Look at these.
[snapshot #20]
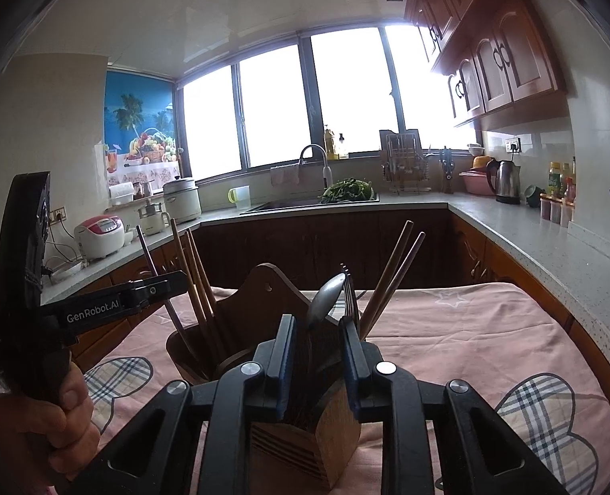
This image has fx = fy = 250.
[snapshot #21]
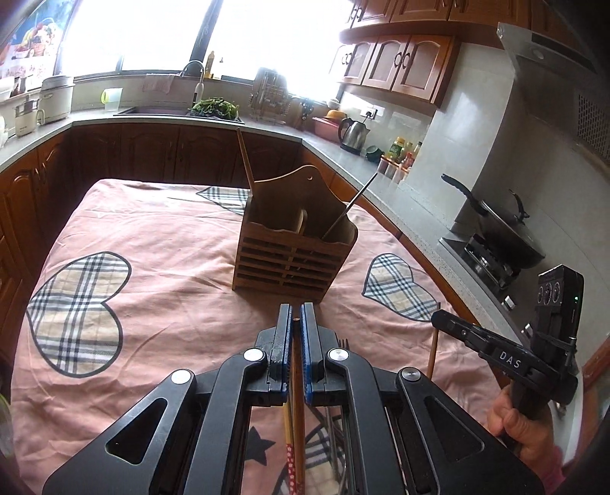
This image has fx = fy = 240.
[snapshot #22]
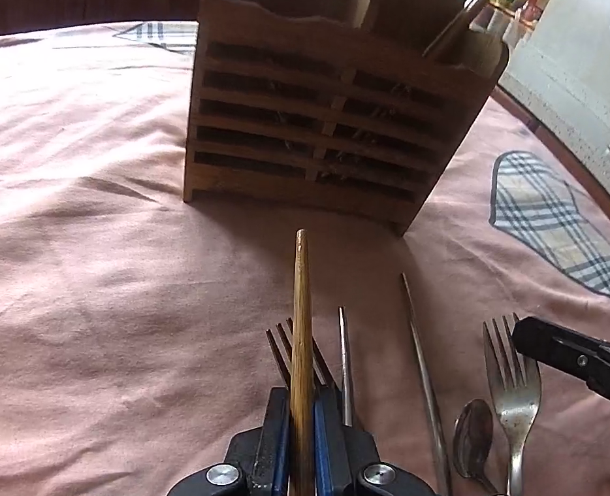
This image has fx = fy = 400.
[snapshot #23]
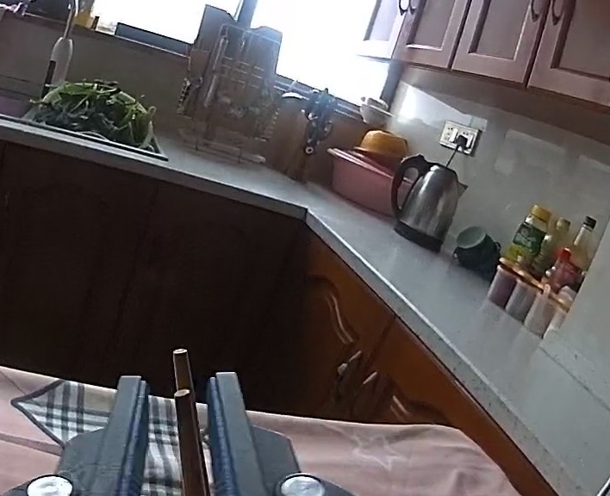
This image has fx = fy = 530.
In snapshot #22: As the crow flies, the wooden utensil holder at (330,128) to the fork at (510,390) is 15.8 centimeters.
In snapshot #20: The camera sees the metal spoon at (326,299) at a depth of 12.2 centimeters.
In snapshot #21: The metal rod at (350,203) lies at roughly 33.5 centimeters from the camera.
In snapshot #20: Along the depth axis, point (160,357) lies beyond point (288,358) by 24.6 centimeters.
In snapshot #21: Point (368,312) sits 38.1 centimeters from the camera.
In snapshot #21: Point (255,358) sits 7.8 centimeters from the camera.
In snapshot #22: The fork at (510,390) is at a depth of 17.0 centimeters.
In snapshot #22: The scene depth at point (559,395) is 19.7 centimeters.
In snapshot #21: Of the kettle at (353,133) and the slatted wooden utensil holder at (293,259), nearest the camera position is the slatted wooden utensil holder.
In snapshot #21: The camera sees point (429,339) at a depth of 35.9 centimeters.
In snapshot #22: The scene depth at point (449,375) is 18.7 centimeters.
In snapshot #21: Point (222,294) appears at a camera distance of 32.3 centimeters.
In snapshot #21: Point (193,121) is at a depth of 104.1 centimeters.
